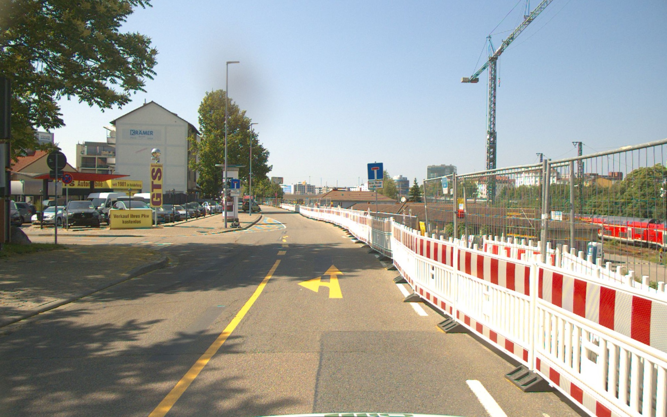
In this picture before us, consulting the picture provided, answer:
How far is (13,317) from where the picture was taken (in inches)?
316

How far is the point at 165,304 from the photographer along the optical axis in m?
9.22

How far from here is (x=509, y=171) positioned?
7.47m

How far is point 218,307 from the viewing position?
8847 millimetres

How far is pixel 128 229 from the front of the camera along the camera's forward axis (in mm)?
33261

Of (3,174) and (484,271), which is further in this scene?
(3,174)

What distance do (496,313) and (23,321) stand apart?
21.2ft

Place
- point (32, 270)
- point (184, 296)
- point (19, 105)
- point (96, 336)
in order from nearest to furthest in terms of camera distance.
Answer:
point (96, 336)
point (184, 296)
point (32, 270)
point (19, 105)

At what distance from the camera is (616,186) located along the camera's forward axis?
4.60 metres

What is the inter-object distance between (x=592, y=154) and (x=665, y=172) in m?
1.15

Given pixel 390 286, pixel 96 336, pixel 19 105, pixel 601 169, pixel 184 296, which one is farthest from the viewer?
pixel 19 105

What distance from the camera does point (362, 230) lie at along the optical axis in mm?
21589

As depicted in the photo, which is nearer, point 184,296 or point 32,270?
point 184,296

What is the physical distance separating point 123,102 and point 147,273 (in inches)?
298

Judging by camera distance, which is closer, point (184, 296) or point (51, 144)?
point (184, 296)

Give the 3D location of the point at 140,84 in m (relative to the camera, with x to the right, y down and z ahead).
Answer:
(-7.05, -4.07, 19.91)

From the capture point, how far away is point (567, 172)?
578 centimetres

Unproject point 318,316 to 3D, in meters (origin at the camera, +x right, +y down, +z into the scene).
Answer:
(-0.30, 1.51, 7.98)

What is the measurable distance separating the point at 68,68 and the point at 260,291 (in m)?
11.7

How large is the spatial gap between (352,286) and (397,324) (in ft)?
11.4

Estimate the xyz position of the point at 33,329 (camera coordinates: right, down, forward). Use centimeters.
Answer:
(-403, 156, 741)

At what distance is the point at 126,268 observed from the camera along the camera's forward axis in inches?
527

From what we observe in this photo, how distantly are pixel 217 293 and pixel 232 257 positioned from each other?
20.8ft
